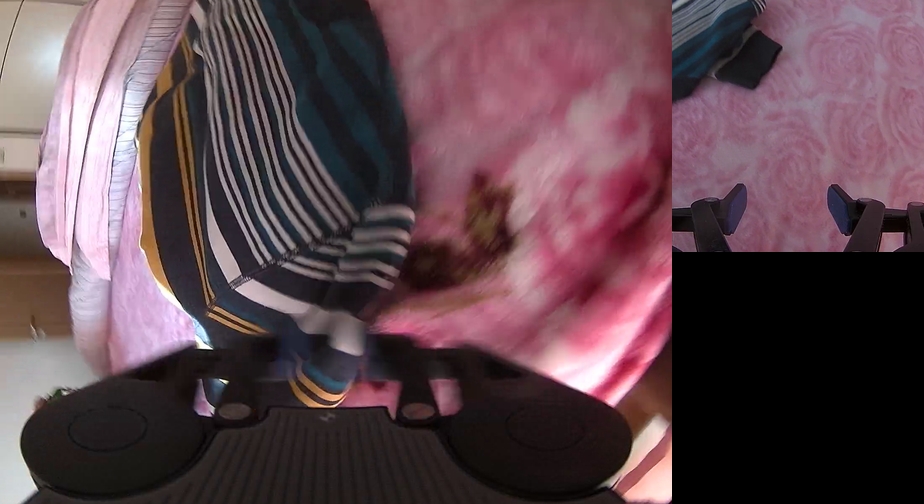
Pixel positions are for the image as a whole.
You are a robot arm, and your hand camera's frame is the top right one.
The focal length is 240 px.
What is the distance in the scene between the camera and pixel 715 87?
13.00 inches

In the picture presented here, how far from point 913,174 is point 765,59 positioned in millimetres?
271

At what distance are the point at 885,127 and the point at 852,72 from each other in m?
0.096

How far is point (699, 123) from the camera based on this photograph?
0.316 meters

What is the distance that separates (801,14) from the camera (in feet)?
1.230

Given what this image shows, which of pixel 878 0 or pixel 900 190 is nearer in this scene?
pixel 900 190

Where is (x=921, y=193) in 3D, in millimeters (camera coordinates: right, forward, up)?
(179, 298, -97)

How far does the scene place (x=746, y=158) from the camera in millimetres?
307

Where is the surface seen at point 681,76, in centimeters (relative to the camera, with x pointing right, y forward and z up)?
(-17.1, 31.1, 7.4)

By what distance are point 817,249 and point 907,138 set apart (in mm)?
201

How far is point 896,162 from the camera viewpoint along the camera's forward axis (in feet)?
1.014

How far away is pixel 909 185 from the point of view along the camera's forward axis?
30.0 centimetres

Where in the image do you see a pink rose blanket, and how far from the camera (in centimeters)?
[850, 72], 34.5 centimeters

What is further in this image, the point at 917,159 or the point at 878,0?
the point at 878,0

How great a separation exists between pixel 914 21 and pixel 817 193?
353mm

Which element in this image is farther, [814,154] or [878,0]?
[878,0]

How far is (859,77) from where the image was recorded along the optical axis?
34.3 cm

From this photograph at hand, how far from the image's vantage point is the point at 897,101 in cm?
33.2
